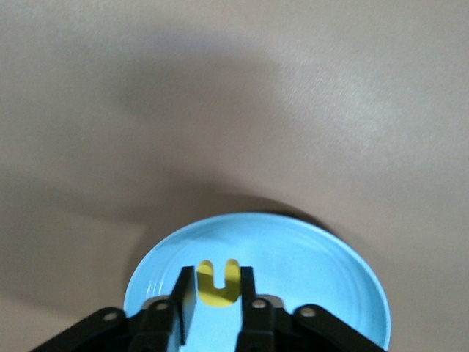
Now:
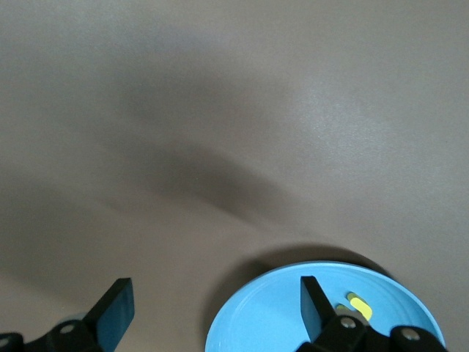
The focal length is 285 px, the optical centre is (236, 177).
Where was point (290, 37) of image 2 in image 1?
out of view
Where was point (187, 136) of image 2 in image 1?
[58, 91]
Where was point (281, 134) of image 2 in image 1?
[161, 72]
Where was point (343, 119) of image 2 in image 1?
[228, 41]
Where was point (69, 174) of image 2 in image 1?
out of view
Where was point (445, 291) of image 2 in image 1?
[387, 234]
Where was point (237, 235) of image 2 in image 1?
[141, 200]
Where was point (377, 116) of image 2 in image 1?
[268, 31]
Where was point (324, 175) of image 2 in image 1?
[221, 115]
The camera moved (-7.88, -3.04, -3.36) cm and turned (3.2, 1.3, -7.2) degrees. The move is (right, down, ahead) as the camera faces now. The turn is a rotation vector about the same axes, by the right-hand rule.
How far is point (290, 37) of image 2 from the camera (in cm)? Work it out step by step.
In image 1: out of view, so can't triangulate
Depth by eye ≈ 20.2 cm
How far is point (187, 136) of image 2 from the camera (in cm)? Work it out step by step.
In image 1: (58, 91)
Lens distortion: small
Corrected for the turn = (58, 91) rotated by (-3.2, -1.3, 7.2) degrees = (63, 85)
Parallax in x = 63 - 187 = -124 px
Pixels from centre = 63 - 236 = -173 px
Depth = (focal length * move right - pixels from centre * move ahead) / parallax = (285 * (-7.88) - (-173) * (-3.36)) / (-124) = (-2245.8 - 581.28) / (-124) = -2827.08 / (-124) = 22.8 cm
